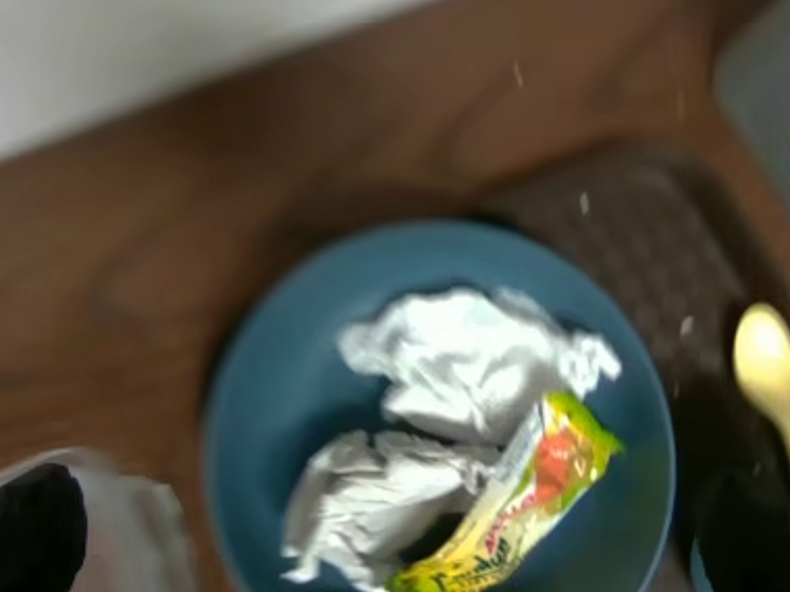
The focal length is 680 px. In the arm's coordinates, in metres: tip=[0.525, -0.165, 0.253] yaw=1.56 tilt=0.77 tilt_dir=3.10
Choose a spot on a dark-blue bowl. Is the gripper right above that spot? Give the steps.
Dark-blue bowl: pixel (290, 397)
Going straight down, the gripper lands at: (371, 492)
Gap right in the picture ≈ -0.040 m
Gap up in the picture ≈ 0.044 m
Picture right, in the arm's axes = (cos(yaw), sin(yaw)) = (cos(1.56), sin(1.56)) = (0.011, 1.000)
Picture up, in the arm's axes = (-sin(yaw), cos(yaw)) = (-1.000, 0.011)
Move = gap right × picture right + gap up × picture up = -0.040 × (0.011, 1.000) + 0.044 × (-1.000, 0.011) = (-0.044, -0.040) m
Target = tip + move = (0.525, -0.165) + (-0.044, -0.040) = (0.481, -0.205) m
Length of the move = √((-0.044)² + (-0.040)²) = 0.059 m
Lined up (within 0.02 m)? 0.059 ≥ 0.02, so no
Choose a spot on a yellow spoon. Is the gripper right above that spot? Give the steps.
Yellow spoon: pixel (770, 368)
Going straight down, the gripper lands at: (371, 492)
Gap right in the picture ≈ 0.203 m
Gap up in the picture ≈ 0.061 m
Picture right, in the arm's axes = (cos(yaw), sin(yaw)) = (cos(1.56), sin(1.56)) = (0.011, 1.000)
Picture up, in the arm's axes = (-sin(yaw), cos(yaw)) = (-1.000, 0.011)
Move = gap right × picture right + gap up × picture up = 0.203 × (0.011, 1.000) + 0.061 × (-1.000, 0.011) = (-0.059, 0.204) m
Target = tip + move = (0.525, -0.165) + (-0.059, 0.204) = (0.466, 0.039) m
Length of the move = √((-0.059)² + 0.204²) = 0.212 m
Lined up (within 0.02 m)? 0.212 ≥ 0.02, so no
